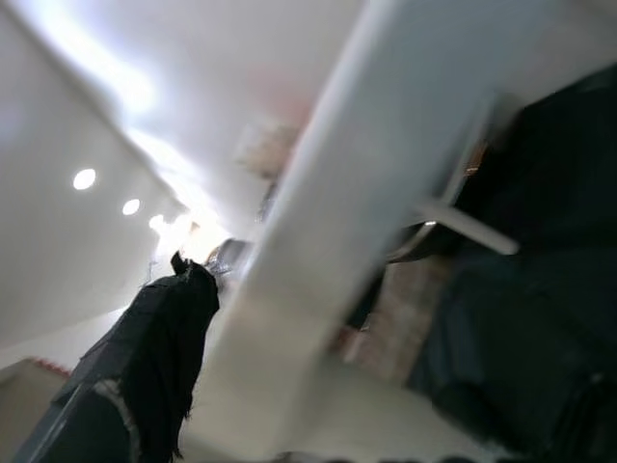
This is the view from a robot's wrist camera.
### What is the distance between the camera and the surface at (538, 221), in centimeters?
About 82.5 centimeters.

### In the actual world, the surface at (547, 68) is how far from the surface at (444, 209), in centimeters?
Approximately 38.5 centimeters.

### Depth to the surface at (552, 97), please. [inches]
Roughly 34.0 inches from the viewpoint.

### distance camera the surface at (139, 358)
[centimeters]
Depth: 6.4 centimeters.

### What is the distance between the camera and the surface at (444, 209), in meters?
The surface at (444, 209) sits about 0.859 meters away.

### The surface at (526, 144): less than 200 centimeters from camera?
Yep

